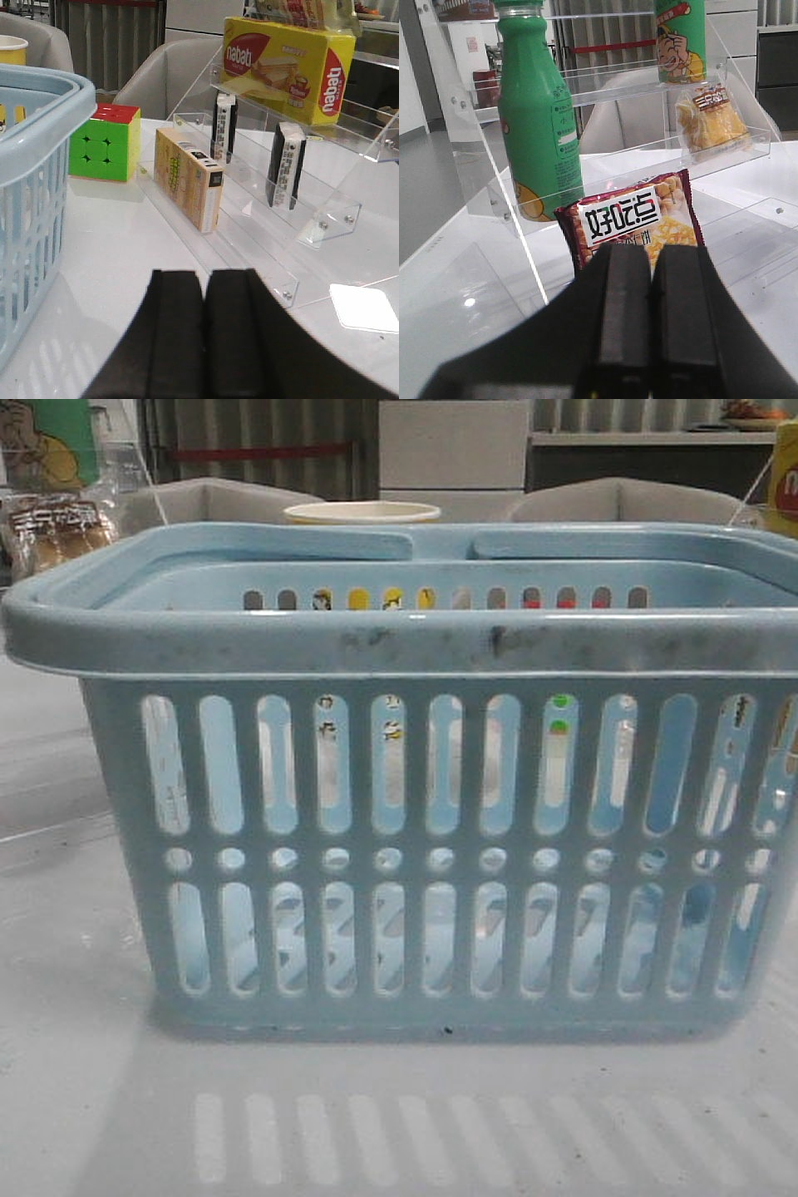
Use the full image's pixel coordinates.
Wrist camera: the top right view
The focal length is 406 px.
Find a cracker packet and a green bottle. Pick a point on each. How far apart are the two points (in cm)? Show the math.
Cracker packet: at (634, 220), depth ≈ 37.4 cm
Green bottle: at (537, 125), depth ≈ 35.3 cm
Offset across the image ≈ 11.8 cm
Depth offset = 37.4 − 35.3 = 2.1 cm
Total distance = √(offset across the image² + depth offset²) = √(11.8² + 2.1²) = 12.0 cm
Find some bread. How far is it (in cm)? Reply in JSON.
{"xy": [712, 120], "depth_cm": 49.4}
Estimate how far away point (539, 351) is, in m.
0.07
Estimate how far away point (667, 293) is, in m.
0.09
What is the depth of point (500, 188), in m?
0.36
